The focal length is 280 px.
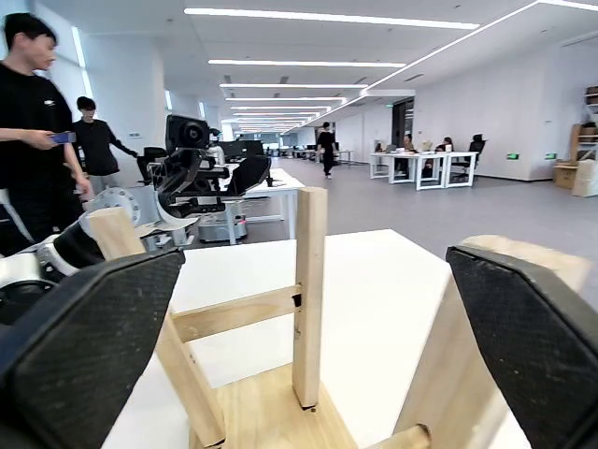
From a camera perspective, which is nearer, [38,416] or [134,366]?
[38,416]

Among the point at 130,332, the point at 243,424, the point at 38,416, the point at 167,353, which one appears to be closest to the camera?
the point at 38,416

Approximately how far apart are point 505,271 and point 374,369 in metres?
0.330

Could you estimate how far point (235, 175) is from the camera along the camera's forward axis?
0.285 metres

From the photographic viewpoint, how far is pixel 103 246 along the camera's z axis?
0.196 m

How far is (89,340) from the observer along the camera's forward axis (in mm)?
58

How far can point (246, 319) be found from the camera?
0.765 ft

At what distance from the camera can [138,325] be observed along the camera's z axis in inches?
2.94

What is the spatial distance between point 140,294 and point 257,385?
0.931 feet

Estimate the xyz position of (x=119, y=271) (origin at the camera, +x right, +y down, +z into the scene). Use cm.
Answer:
(-4.6, 0.8, 6.8)

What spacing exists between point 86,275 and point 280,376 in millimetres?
304

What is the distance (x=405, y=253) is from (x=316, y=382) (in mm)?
508

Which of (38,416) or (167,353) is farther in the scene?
(167,353)

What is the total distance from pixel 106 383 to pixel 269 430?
0.819 feet

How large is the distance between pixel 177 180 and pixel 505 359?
0.932 feet

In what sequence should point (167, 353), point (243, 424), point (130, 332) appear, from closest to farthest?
point (130, 332)
point (167, 353)
point (243, 424)

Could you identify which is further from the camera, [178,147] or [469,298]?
[178,147]

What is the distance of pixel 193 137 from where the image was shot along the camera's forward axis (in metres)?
0.300

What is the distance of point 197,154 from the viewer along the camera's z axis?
11.41 inches

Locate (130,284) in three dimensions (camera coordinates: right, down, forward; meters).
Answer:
(-0.045, 0.012, 0.071)

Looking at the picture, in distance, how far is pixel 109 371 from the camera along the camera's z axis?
2.52 inches

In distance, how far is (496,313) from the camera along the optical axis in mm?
74

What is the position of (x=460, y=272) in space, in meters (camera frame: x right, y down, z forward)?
(0.048, 0.011, 0.092)
